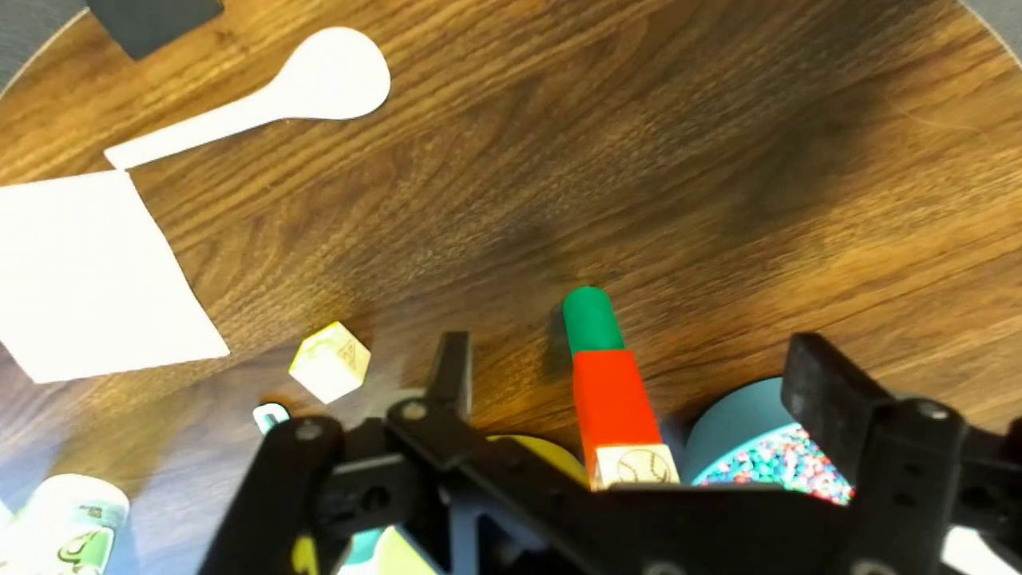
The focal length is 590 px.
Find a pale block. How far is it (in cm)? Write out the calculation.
Pixel: (331, 358)
Opposite edges: (305, 339), (356, 387)
Apparent span = √((356 - 305)² + (387 - 339)²) = 70 px
Actual span ≈ 4.2 cm
Depth = focal length · actual span / apparent span = 590 · 4.2 / 70 = 35.4 cm
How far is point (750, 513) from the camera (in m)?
0.090
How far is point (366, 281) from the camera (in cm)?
33.4
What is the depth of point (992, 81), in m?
0.284
